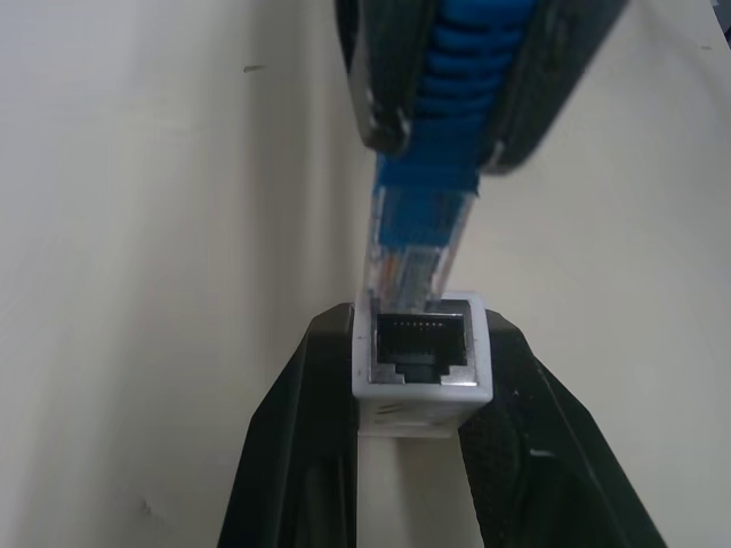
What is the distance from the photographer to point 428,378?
0.07 meters

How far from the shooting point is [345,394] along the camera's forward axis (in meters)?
0.06

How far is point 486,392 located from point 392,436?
30 mm

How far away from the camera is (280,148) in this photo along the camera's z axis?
0.393ft

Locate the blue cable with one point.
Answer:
(425, 230)

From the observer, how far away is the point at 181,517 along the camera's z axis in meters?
0.08

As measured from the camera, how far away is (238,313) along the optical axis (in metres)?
0.10

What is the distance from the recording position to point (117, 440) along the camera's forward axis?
88 millimetres

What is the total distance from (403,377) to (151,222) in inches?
2.95

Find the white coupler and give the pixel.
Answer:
[419,361]

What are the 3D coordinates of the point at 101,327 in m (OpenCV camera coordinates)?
(-0.057, 0.011, 0.097)

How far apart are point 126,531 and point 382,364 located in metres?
0.06

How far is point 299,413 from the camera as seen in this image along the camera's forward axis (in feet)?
0.20

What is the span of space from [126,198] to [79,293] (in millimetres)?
26

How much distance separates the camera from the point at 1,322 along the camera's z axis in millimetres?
95

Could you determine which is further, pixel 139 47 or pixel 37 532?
pixel 139 47

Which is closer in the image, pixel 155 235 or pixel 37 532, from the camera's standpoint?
pixel 37 532

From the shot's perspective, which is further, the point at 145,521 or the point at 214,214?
the point at 214,214

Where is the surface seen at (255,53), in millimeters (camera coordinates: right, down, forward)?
(-33, -66, 132)
